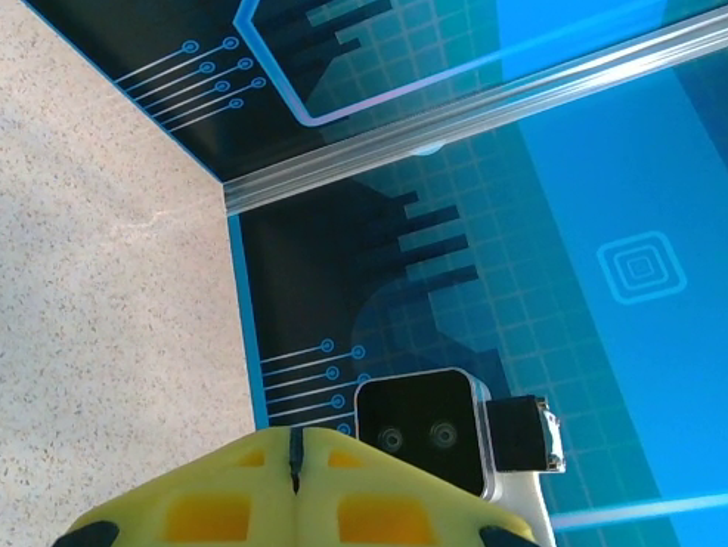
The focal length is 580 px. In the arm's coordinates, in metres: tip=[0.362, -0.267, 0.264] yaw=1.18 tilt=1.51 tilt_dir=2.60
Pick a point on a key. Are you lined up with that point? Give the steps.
Key: pixel (294, 456)
Going straight down, the gripper lands: left of the picture
Offset right in the picture ~ -0.013 m (measured parallel to the ground, though from here the point appears right of the landing spot)
Offset up in the picture ~ -0.008 m
Picture right, in the arm's axes = (cos(yaw), sin(yaw)) = (cos(1.18), sin(1.18)) = (0.381, 0.925)
Picture up, in the arm's axes = (-sin(yaw), cos(yaw)) = (-0.925, 0.381)
Move = offset right * picture right + offset up * picture up = -0.013 * (0.381, 0.925) + (-0.008) * (-0.925, 0.381) = (0.002, -0.015) m
Target = tip + move = (0.362, -0.267) + (0.002, -0.015) = (0.364, -0.282) m
Distance to move = sqrt(0.002**2 + (-0.015)**2) = 0.015 m
Lined up (within 0.02 m)? 0.015 < 0.02, so yes
